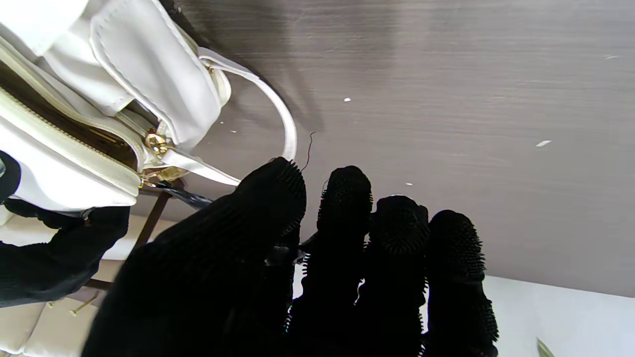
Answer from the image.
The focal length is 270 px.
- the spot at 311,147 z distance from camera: 0.262 m.
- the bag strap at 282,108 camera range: 0.216 m.
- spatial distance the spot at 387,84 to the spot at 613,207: 0.252 m.
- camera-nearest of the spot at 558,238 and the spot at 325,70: The spot at 325,70.
